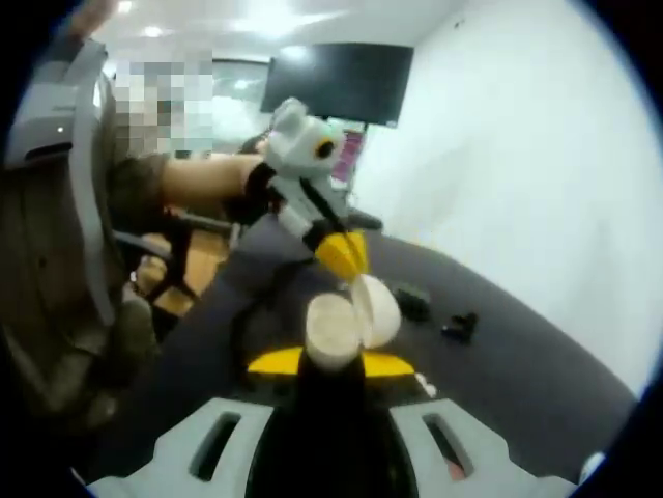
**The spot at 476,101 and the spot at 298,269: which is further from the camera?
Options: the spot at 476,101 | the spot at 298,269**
the spot at 476,101

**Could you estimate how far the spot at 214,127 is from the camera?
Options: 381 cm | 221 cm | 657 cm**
221 cm

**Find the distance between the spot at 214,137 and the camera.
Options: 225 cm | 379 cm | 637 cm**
225 cm

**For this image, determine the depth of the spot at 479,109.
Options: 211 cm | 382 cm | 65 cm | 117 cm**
65 cm

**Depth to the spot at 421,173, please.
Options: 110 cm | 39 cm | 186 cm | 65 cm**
110 cm

